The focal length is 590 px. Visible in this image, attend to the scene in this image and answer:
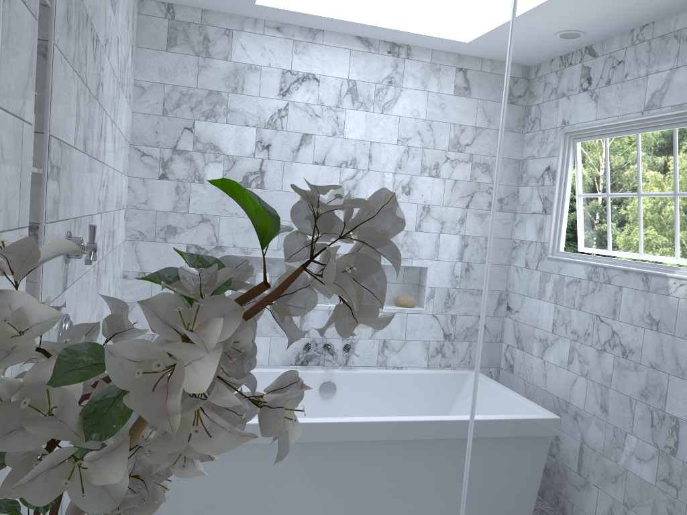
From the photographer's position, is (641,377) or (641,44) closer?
(641,377)

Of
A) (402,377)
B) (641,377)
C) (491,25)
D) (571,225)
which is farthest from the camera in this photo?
(571,225)

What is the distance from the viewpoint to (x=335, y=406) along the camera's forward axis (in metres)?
4.63

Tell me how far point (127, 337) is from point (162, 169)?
522 centimetres

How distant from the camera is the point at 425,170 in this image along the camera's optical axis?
5.50 metres

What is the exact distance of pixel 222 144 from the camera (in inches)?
219

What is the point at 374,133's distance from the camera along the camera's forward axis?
5.61 metres

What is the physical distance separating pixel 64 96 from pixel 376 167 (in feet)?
8.70

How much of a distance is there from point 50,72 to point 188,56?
6.04ft

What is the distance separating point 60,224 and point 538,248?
145 inches

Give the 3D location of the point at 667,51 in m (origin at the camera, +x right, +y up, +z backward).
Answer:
(2.60, 1.66, -4.79)

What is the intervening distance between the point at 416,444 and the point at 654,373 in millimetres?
1569

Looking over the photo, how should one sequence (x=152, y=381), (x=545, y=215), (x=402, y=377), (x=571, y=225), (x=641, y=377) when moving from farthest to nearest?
(x=571, y=225), (x=545, y=215), (x=402, y=377), (x=641, y=377), (x=152, y=381)

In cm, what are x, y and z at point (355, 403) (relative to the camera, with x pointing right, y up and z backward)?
(10, -114, -463)

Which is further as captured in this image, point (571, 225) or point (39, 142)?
point (571, 225)

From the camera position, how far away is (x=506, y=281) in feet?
16.8

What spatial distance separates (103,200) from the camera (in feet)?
15.0

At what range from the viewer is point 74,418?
374mm

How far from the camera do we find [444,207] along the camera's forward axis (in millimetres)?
5377

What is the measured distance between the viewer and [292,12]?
5.68 m

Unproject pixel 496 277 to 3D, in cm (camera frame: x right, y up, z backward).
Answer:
(131, -18, -512)

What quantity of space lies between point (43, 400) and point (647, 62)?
5.50 m

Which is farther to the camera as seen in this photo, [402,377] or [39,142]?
[402,377]
